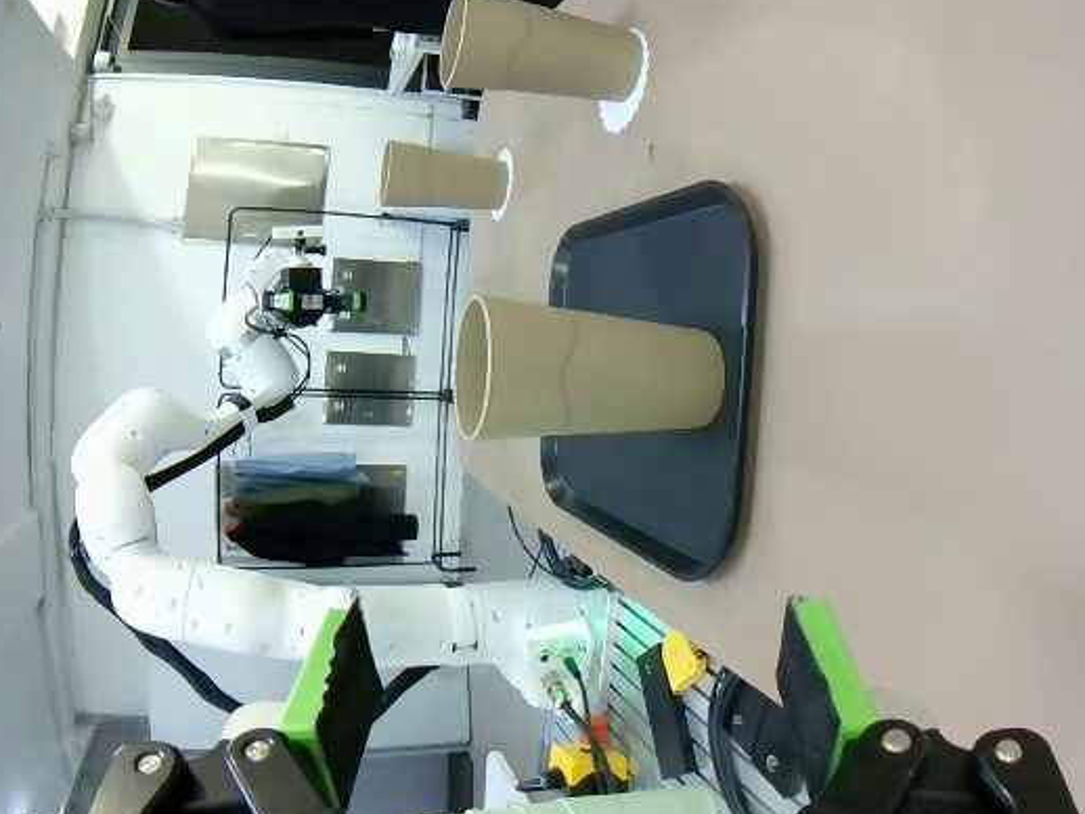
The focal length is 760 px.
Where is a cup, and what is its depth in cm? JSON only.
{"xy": [541, 369], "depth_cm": 42.1}
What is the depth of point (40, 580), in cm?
352.8
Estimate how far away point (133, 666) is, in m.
3.822
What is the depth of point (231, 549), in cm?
392.0
